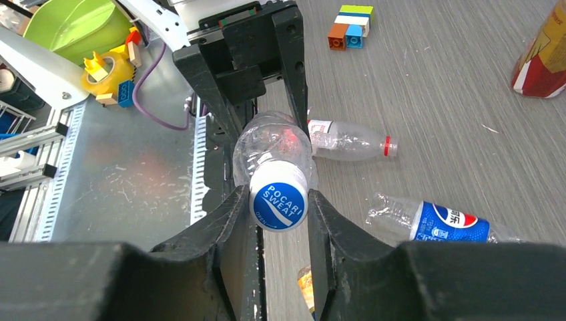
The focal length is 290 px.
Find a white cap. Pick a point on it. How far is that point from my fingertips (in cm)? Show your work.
Where the fingertips would meet: at (278, 194), depth: about 14.9 cm
White cap: at (277, 183), depth: about 13.3 cm
Forward = object depth - fingertip depth = 13.3 - 14.9 = -1.6 cm
Right of the fingertips: about 0.0 cm
Down from the fingertips: about -0.7 cm
Total distance = sqrt(forward^2 + right^2 + down^2) = sqrt((-1.6)^2 + 0.0^2 + (-0.7)^2) = 1.7 cm
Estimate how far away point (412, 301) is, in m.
0.039
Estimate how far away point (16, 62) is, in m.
0.645
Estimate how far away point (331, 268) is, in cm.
7.9
